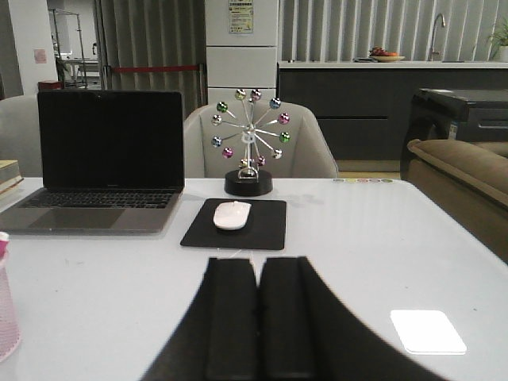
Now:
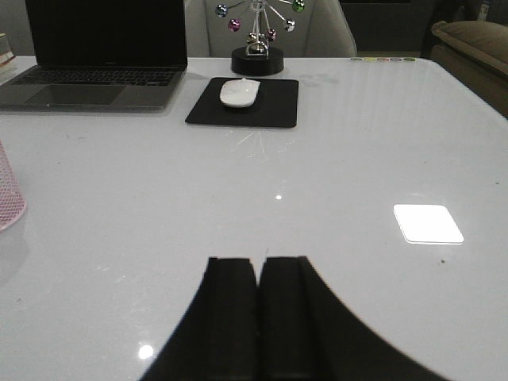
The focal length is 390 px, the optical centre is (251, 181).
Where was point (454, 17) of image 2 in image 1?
[427, 135]
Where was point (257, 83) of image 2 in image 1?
[248, 205]
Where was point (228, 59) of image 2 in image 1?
[222, 180]
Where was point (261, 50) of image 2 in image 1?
[252, 174]
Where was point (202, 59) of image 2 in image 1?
[198, 180]
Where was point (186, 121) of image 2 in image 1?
[181, 243]
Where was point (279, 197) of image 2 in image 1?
hidden
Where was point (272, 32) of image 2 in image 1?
[262, 159]
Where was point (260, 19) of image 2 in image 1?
[251, 148]
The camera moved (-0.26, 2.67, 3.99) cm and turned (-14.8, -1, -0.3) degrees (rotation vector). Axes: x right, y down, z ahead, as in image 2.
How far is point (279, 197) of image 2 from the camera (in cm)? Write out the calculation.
In image 1: hidden, so can't triangulate
Depth ≈ 41.7 cm
